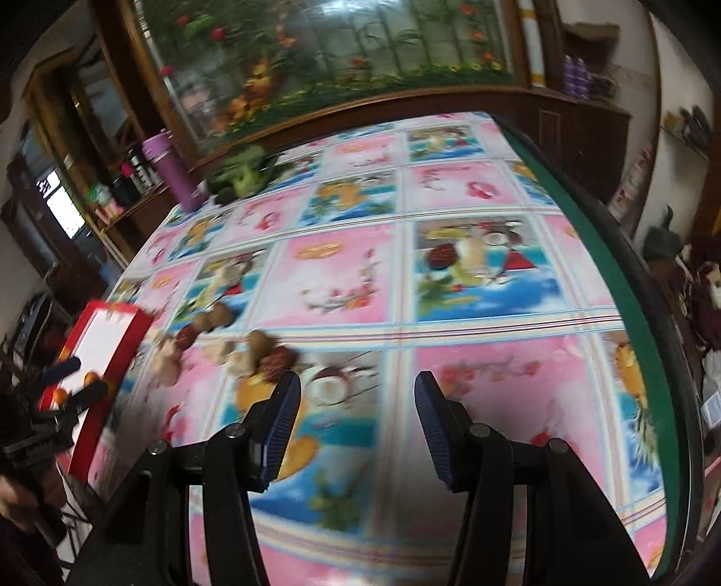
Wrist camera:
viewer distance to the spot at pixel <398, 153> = 404 millimetres.
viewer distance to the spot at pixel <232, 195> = 461 millimetres.
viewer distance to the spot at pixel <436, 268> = 225 millimetres.
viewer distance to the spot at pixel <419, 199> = 299 millimetres.
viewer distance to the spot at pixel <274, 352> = 196 millimetres.
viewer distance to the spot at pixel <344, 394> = 176 millimetres.
